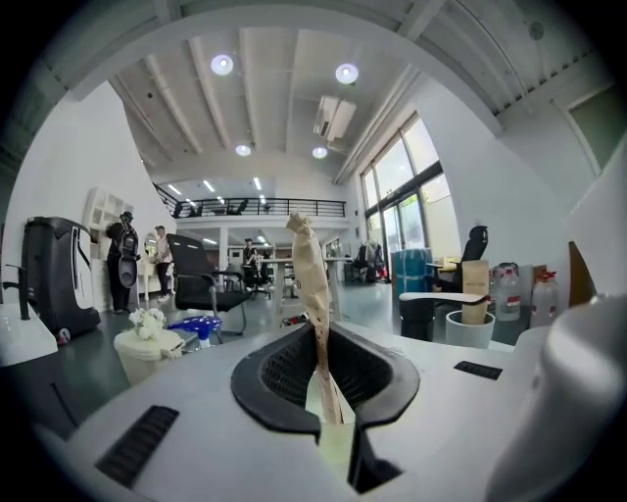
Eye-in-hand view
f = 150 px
depth check: the spot at pixel 436,236 vs the spot at pixel 315,139, which is farther
Answer: The spot at pixel 315,139, it's more distant.
Give me the range from the camera to the spot at pixel 371,252.
Answer: 4.30 meters, roughly.
Camera distance of the spot at pixel 213,190?
Answer: Maybe 5.24 meters.
How far does the spot at pixel 225,219 sit from the spot at pixel 229,234?
Answer: Looks like 0.85 meters.
Checking: how far is the spot at pixel 329,229 from my camera right now?
Answer: 6.39 meters, roughly.
